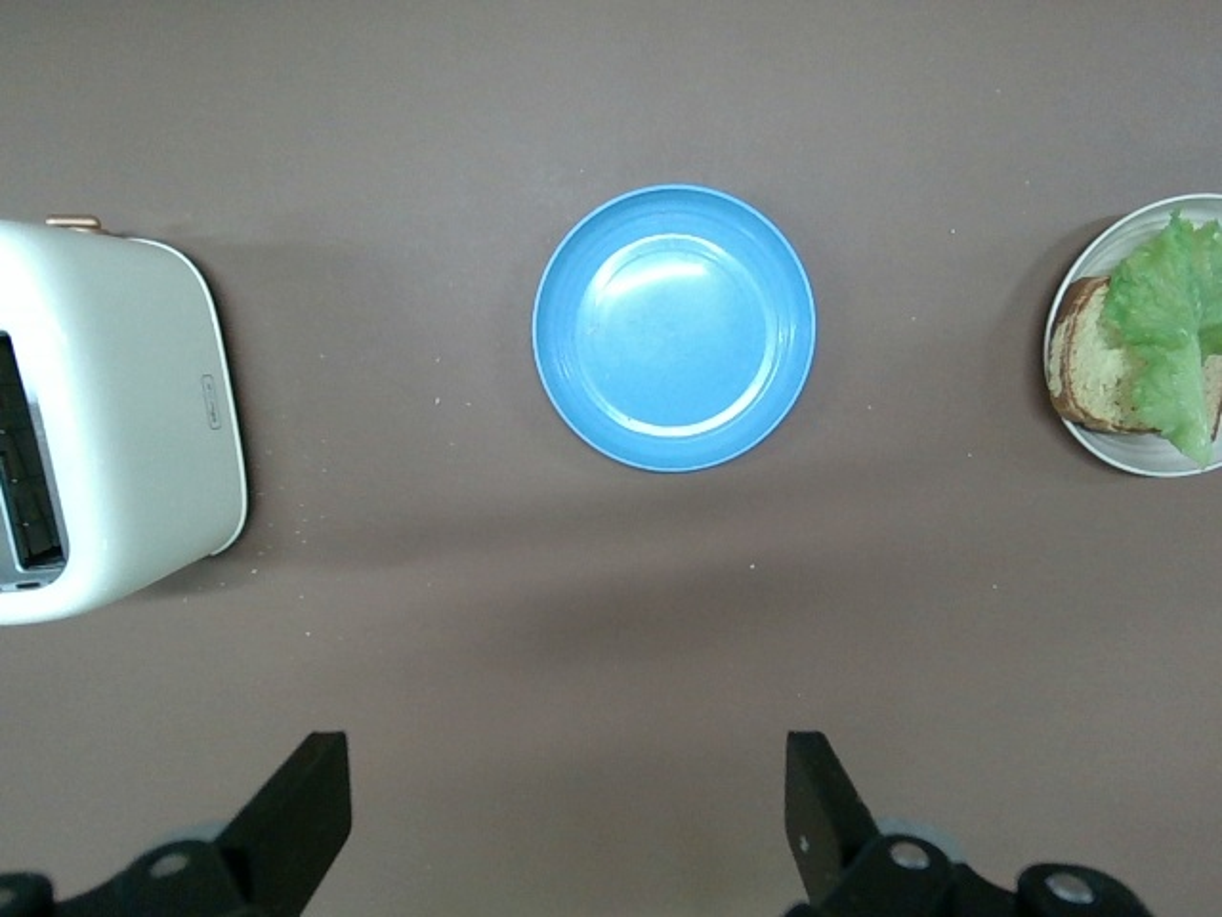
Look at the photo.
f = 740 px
**Question:** Width of the blue plate please. Report lengths in cm. Reply in plain English.
**Answer:** Close to 19.8 cm.

**Question:** From the camera's point of view, which is nearer: the blue plate or the white toaster? Reply in plain English.
**Answer:** That would be the white toaster.

